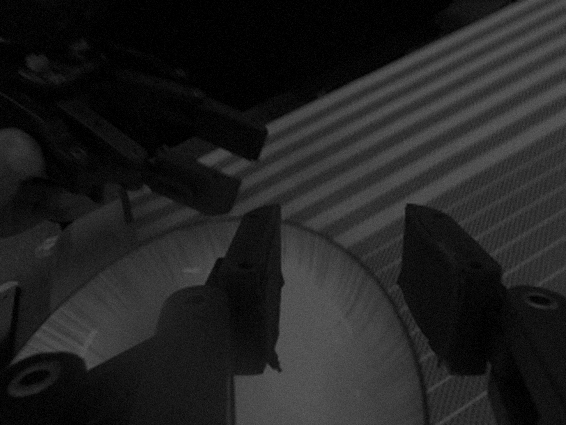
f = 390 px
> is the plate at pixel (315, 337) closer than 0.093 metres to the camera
No.
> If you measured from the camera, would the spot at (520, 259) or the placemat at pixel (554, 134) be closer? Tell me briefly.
The spot at (520, 259) is the nearer one.
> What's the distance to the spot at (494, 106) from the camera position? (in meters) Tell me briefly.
0.273 metres from the camera.
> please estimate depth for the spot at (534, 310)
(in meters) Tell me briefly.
I'd say 0.062 metres.
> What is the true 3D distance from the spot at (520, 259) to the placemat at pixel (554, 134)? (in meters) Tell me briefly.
Estimated: 0.105 metres.
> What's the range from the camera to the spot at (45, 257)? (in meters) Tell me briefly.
Roughly 1.399 metres.
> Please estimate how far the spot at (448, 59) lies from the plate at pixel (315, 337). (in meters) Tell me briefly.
Looks like 0.274 metres.
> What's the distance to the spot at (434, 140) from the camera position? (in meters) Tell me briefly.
The depth is 0.268 metres.
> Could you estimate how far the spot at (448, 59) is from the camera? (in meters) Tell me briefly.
Looks like 0.327 metres.
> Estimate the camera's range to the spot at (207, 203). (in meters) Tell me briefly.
Maybe 0.183 metres.
